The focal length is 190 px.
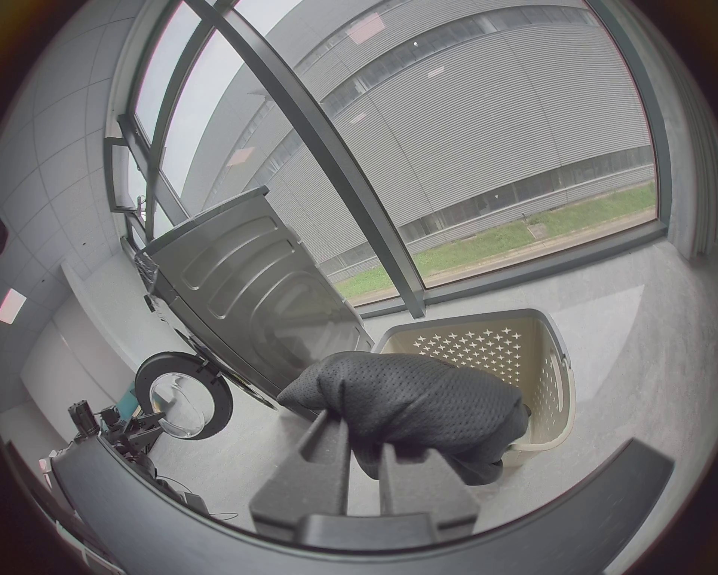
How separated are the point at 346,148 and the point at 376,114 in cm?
18.1

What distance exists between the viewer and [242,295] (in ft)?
1.32

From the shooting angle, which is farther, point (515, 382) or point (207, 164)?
point (207, 164)

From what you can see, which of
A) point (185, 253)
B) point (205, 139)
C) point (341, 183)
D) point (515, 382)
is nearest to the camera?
point (185, 253)

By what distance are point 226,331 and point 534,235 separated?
113.9 centimetres

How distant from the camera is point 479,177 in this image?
61.6cm

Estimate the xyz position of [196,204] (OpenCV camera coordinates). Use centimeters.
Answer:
(-129.9, -65.5, 118.0)

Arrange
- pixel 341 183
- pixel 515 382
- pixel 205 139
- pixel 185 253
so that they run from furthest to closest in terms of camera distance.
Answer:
pixel 205 139
pixel 341 183
pixel 515 382
pixel 185 253

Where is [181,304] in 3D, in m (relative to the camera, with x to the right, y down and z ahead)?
(-0.346, 0.035, 0.291)

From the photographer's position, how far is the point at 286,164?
78.6 centimetres

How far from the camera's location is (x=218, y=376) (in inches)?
25.93

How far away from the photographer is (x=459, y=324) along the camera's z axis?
389mm

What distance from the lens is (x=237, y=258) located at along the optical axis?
0.41 metres

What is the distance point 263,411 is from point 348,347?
0.84 meters

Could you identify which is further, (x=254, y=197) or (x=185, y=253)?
(x=254, y=197)

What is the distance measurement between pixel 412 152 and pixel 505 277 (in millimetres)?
668

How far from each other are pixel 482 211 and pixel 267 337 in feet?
2.91

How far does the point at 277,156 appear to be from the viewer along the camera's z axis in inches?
30.29

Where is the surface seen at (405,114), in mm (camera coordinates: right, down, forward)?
(170, -636, 560)

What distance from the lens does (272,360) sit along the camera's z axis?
420 millimetres

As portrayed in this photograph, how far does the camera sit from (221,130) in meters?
0.74

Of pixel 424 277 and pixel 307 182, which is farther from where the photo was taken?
pixel 424 277

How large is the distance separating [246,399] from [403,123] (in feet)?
5.93
